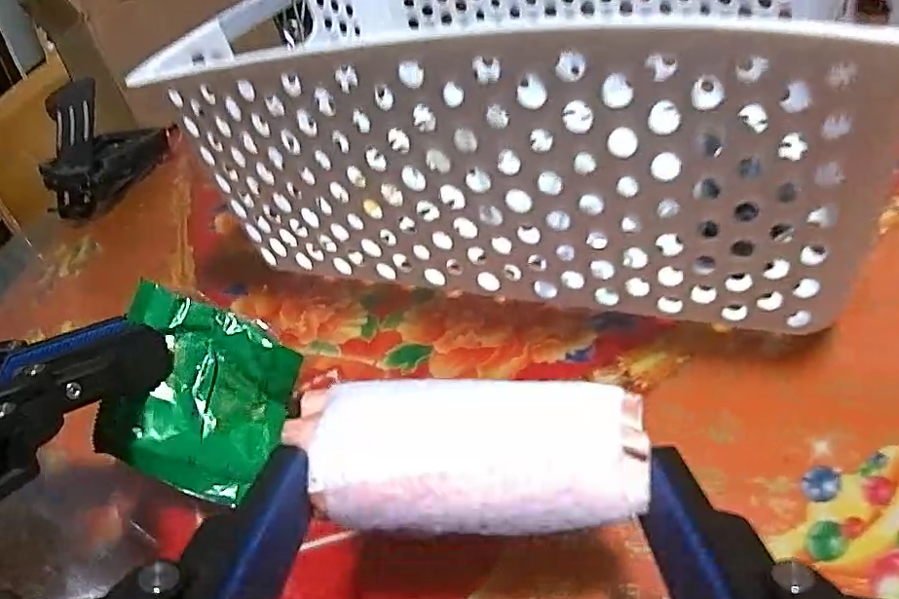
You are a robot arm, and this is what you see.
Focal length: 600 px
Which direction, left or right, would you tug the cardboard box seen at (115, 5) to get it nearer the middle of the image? Right.
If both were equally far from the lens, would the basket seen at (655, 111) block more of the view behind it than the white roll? Yes.
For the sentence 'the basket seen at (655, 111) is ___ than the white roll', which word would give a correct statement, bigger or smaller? Bigger.
